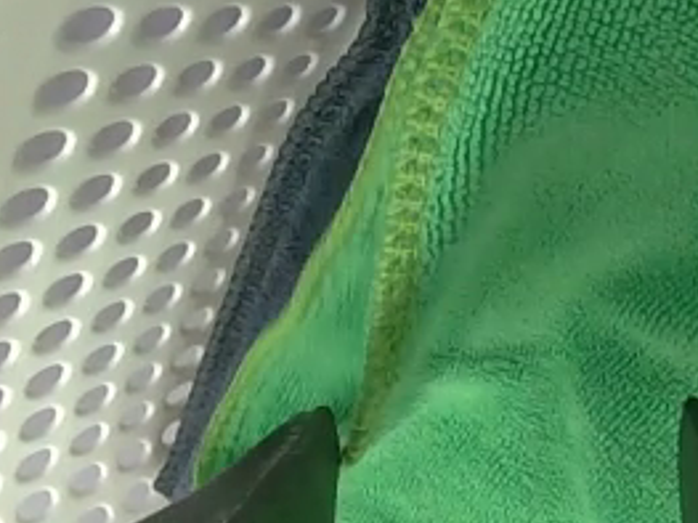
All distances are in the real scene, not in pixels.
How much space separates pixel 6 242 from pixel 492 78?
8.4 centimetres

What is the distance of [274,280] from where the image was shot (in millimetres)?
203

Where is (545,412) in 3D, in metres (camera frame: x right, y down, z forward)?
(0.032, 0.025, 0.166)

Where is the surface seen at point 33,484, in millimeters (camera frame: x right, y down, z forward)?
(-62, 44, 217)

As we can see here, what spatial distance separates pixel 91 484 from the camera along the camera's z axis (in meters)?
0.230

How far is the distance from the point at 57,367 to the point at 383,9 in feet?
0.312

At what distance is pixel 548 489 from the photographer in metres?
0.172

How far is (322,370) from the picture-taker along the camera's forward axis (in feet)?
0.562

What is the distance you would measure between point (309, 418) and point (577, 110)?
2.11 inches

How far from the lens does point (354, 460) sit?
0.584 ft

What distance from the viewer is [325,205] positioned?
0.602 feet

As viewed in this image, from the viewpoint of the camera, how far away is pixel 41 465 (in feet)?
0.709

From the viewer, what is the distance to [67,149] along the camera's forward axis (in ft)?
0.546

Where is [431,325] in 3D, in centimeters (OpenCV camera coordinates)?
(1.3, 1.0, 16.1)

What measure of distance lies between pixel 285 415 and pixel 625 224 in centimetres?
6.8

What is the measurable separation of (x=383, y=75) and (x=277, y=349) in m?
0.050

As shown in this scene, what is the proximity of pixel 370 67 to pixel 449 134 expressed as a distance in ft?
0.099

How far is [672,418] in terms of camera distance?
151 millimetres
